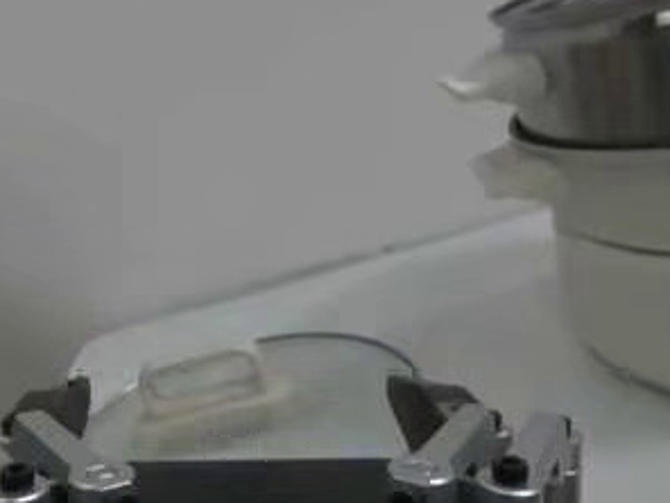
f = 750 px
Identify whichever of the surface at [653, 390] and the surface at [191, 214] lies farther from the camera.
[a] the surface at [653, 390]
[b] the surface at [191, 214]
b

Which is farther from the spot the photo was taken from, the surface at [3, 370] or the surface at [308, 418]?
[a] the surface at [308, 418]
[b] the surface at [3, 370]
b

Estimate the distance that separates the surface at [198, 35] and the surface at [308, 418].
[a] 39.9 centimeters
[b] 66.8 centimeters
a

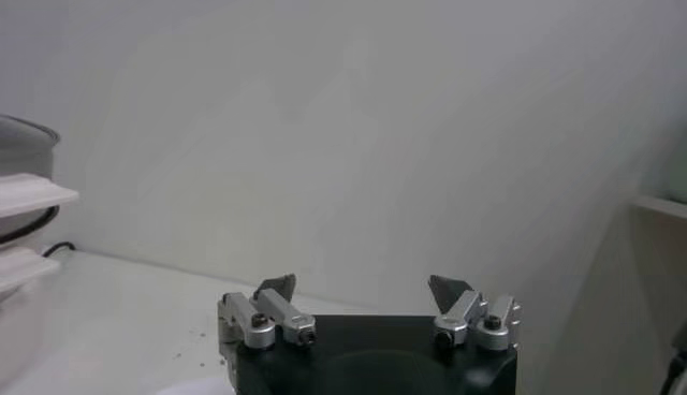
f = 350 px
Identify whichever of the surface at [86, 191] and the surface at [163, 325] lies farther from the camera.
[a] the surface at [163, 325]
[b] the surface at [86, 191]
b

Which is farther from the spot the photo was taken from, the surface at [187, 50] or the surface at [91, 323]?
[a] the surface at [91, 323]
[b] the surface at [187, 50]
b

Estimate the distance that separates the surface at [163, 325] and the surface at [187, 50].
[a] 38.7 centimeters
[b] 22.7 centimeters
a

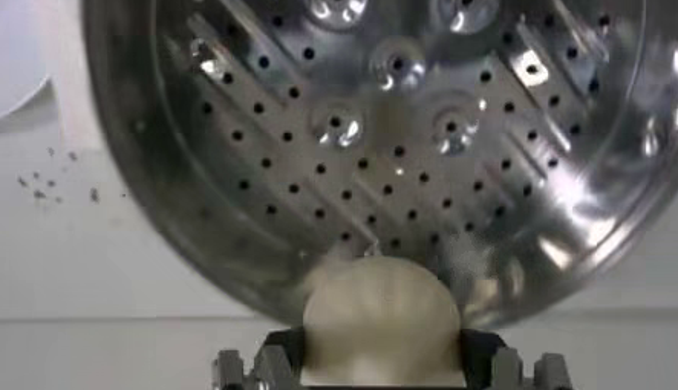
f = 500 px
Identify whichever of the surface at [415, 147] and the surface at [155, 271] lies farther from the camera.
[a] the surface at [155, 271]
[b] the surface at [415, 147]
a

Which is farther from the spot the photo was taken from, the surface at [603, 370] or the surface at [175, 208]?
[a] the surface at [603, 370]
[b] the surface at [175, 208]
a

Estimate the distance that separates the surface at [175, 208] and the surface at [447, 216].
[a] 27.8 centimeters
[b] 17.2 centimeters
[c] 44.9 centimeters
[d] 72.4 centimeters
b

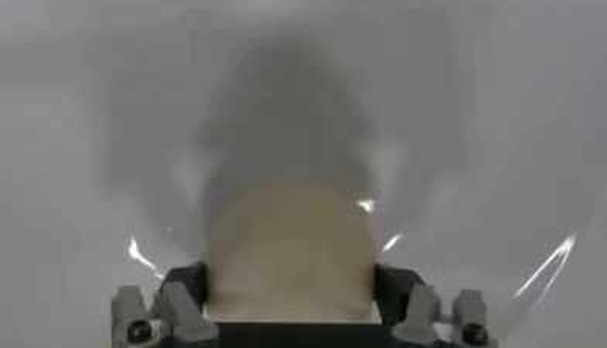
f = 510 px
Estimate the distance that separates the surface at [220, 266] and the surface at [107, 51].
[a] 11.0 centimeters
[b] 5.6 centimeters
a

